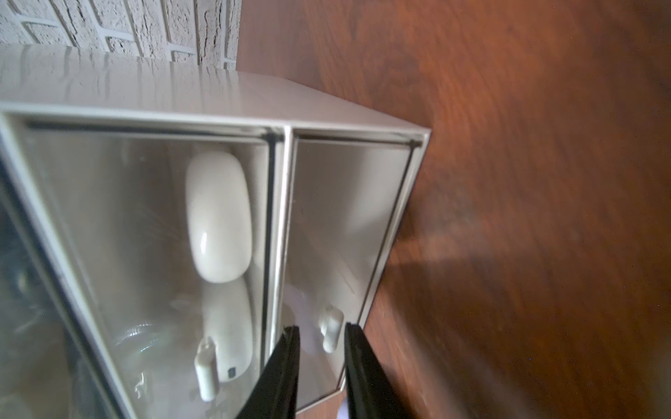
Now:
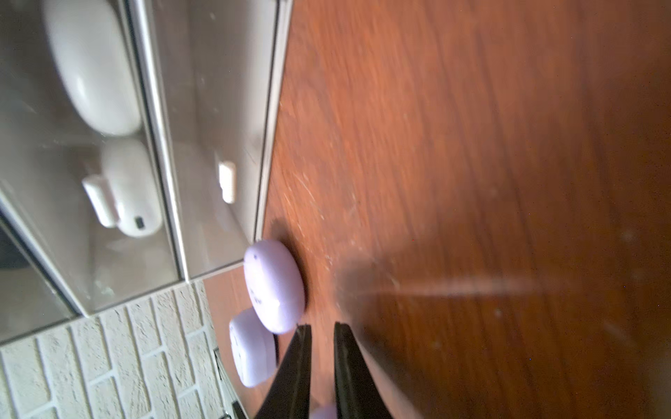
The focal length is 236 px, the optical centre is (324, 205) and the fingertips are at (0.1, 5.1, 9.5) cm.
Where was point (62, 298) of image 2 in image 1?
out of view
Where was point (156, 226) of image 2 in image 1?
[245, 367]
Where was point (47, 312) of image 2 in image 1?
out of view
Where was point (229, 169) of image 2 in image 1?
[333, 320]
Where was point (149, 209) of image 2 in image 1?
[242, 354]
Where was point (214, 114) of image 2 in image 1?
[319, 255]
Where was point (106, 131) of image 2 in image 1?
[217, 281]
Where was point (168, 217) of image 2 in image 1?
[262, 356]
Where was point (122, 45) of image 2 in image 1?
[247, 200]
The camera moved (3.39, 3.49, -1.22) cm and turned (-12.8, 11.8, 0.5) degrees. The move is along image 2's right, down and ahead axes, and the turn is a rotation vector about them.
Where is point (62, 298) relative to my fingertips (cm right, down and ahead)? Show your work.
Same point in image 1: out of view, so can't triangulate
Estimated depth ≈ 11.3 cm
Right of the camera ≈ -12.6 cm
Down from the camera ≈ 4.2 cm
Offset = (right, down, depth) - fingertips = (-12.6, 4.2, 11.3) - (0.1, 5.1, 9.5) = (-12.7, -0.9, 1.8) cm
Between the fingers? no
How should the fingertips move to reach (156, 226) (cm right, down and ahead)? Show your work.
Same point in image 1: (245, 367)
Lens distortion: small
Without the rotation = (245, 367) rotated by (12.8, -11.8, -0.5) degrees = (201, 310)
Shift in y = 310 - 226 = 84 px
Pixels from centre = 310 - 205 = 105 px
Depth = (focal length * move down - pixels from centre * move ahead) / shift = (236 * 3.49 - 105 * (-1.22)) / 84 = (823.64 - (-128.1)) / 84 = 951.74 / 84 = 11.3 cm
Right of the camera = (x - centre x) * depth / focal length = (156 - 324) * 11.3 / 236 = -8.0 cm
Down from the camera = (y - centre y) * depth / focal length = (226 - 205) * 11.3 / 236 = 1.0 cm
Offset = (right, down, depth) - fingertips = (-8.0, 1.0, 11.3) - (0.1, 5.1, 9.5) = (-8.1, -4.1, 1.8) cm
Between the fingers? no
